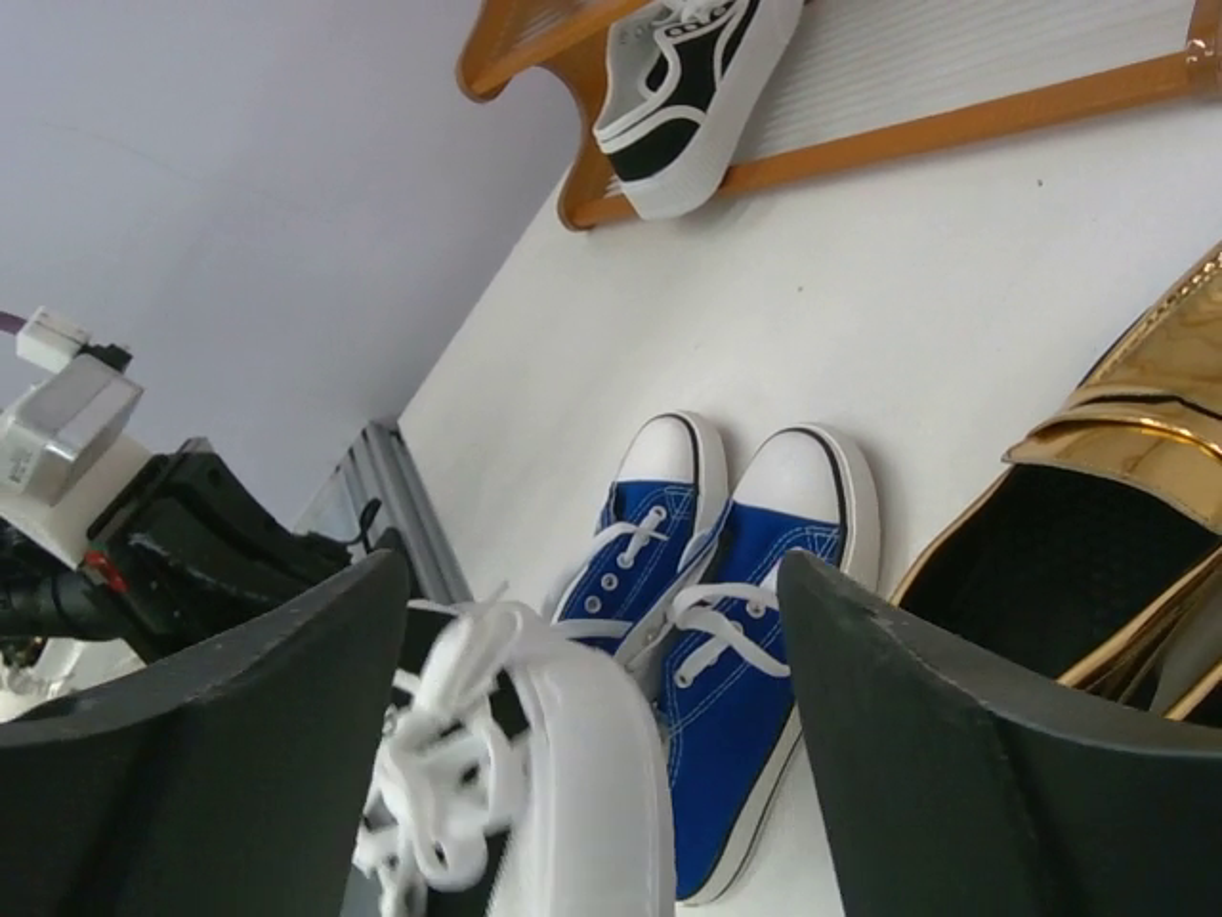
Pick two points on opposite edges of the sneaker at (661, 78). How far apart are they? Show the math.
Real span ≈ 11.4 cm
Edge pixels: (608, 52), (745, 120)
Apparent span = √((745 - 608)² + (120 - 52)²) = 153 px
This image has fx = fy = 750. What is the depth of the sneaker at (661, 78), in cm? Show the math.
Distance from the camera = focal length × real span / apparent span = 750 × 11.4 / 153 = 55.9 cm
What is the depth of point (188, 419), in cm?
81.8
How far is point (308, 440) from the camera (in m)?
0.890
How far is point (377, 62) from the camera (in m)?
0.715
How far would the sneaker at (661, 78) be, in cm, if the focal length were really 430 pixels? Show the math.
Distance from the camera = focal length × real span / apparent span = 430 × 11.4 / 153 = 32.0 cm
